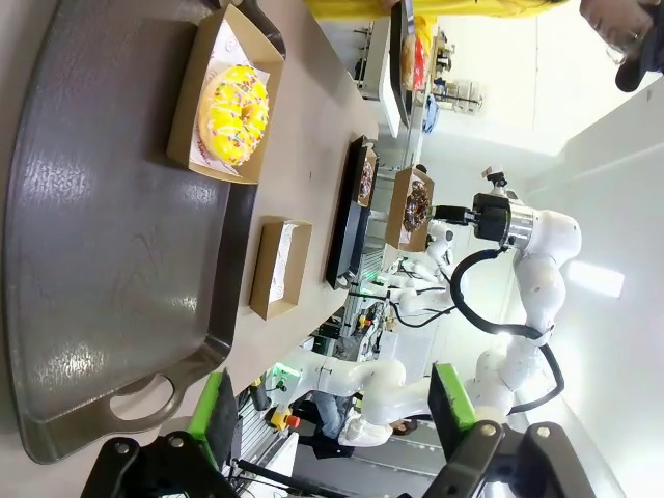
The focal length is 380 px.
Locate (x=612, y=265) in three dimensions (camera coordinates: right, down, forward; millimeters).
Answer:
(2179, 83, 2335)

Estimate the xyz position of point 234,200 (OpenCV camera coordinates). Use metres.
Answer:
(-0.106, -0.059, 0.402)

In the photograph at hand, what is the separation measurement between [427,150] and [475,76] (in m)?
1.33

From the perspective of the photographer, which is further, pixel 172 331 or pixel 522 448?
pixel 172 331

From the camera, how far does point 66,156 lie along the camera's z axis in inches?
7.68

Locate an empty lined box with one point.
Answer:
(281,268)

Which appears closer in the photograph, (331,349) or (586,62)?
(331,349)

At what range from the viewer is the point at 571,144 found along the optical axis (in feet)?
11.11

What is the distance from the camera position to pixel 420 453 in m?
3.83

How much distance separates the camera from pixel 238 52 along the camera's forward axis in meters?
0.33

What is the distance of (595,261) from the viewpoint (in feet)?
8.66

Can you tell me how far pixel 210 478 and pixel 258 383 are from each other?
0.89m

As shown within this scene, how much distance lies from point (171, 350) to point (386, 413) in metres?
0.80

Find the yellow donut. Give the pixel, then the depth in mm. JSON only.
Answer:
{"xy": [233, 115], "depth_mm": 308}

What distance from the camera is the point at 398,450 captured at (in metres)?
3.86

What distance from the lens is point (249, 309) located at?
0.52 meters

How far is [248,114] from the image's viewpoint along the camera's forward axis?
1.122ft

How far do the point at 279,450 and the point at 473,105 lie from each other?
4767 millimetres

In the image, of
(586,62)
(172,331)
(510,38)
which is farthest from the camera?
(510,38)
